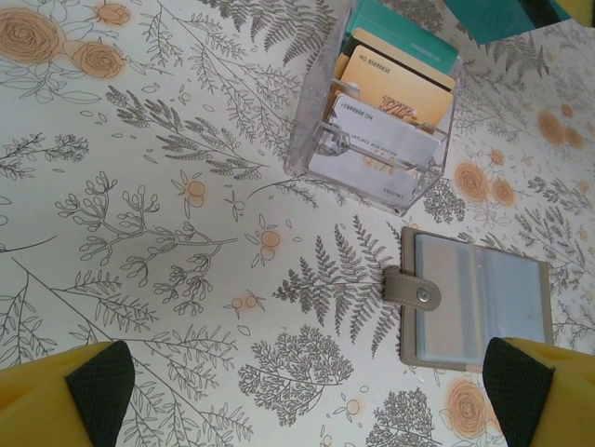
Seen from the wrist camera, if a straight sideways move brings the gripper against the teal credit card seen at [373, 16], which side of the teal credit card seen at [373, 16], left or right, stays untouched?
Right.
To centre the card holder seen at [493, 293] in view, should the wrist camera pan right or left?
Right.
